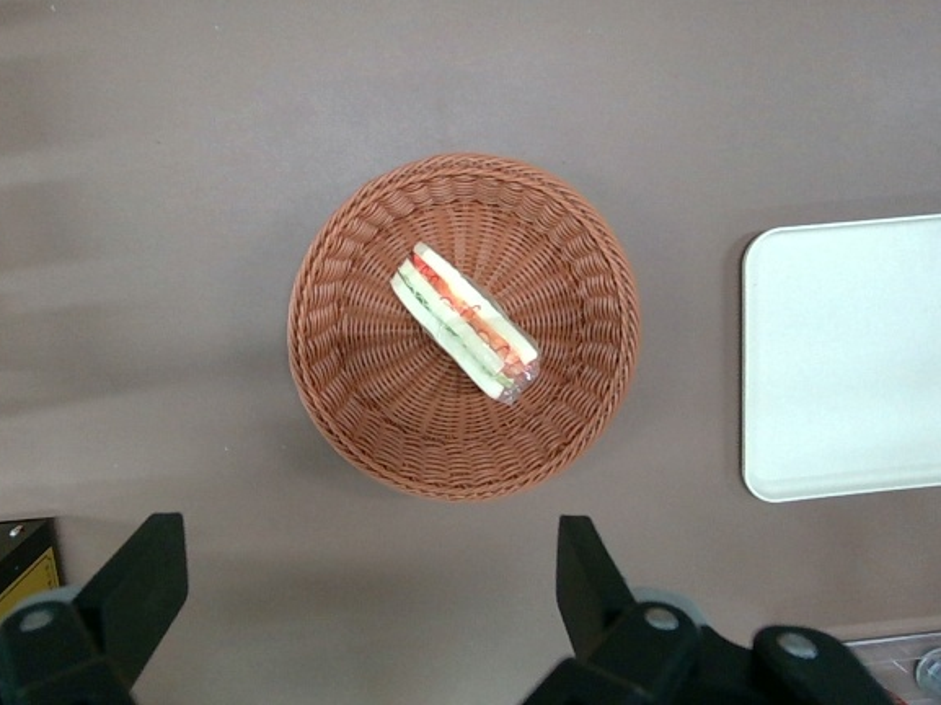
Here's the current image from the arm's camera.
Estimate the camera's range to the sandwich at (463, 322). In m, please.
0.481 m.
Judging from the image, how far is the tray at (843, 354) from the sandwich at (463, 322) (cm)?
Roughly 38.9 cm in a straight line.
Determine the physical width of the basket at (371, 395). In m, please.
0.291 m wide.
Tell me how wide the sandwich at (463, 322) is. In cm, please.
Close to 5.2 cm.
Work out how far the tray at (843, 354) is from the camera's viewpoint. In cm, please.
59.9 cm or so.
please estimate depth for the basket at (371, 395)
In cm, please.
Its depth is about 57.3 cm.
